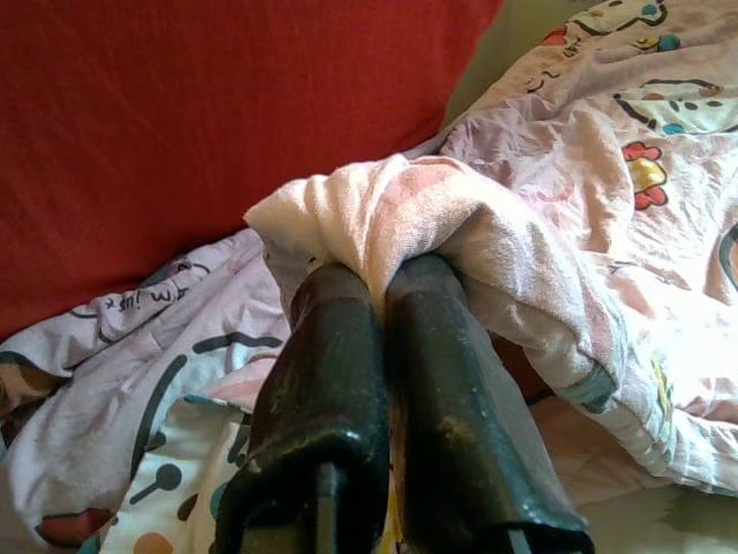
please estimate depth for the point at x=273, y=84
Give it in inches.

15.6 inches

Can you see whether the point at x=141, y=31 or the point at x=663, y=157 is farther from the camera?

The point at x=663, y=157

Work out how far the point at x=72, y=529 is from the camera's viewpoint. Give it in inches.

14.4 inches

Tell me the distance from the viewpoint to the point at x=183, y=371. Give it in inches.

15.4 inches

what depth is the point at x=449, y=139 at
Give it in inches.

25.7 inches

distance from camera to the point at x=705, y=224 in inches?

20.7 inches

